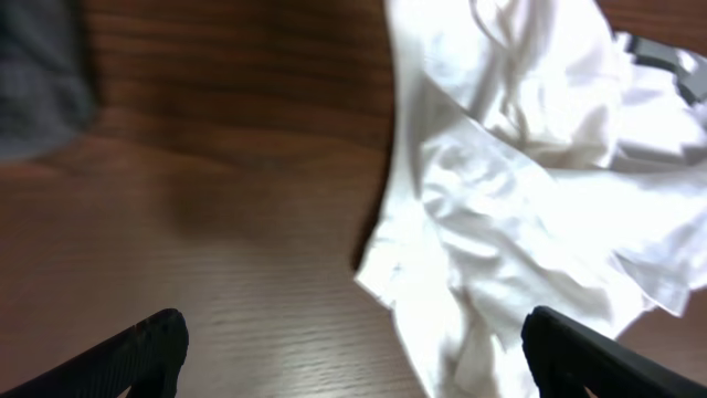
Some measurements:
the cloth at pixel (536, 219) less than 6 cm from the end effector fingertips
no
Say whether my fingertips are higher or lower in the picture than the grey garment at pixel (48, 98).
lower
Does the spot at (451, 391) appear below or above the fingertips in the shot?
below
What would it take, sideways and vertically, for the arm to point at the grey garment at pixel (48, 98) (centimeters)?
12 cm to the left / 5 cm up
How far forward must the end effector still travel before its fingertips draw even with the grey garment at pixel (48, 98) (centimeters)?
7 cm
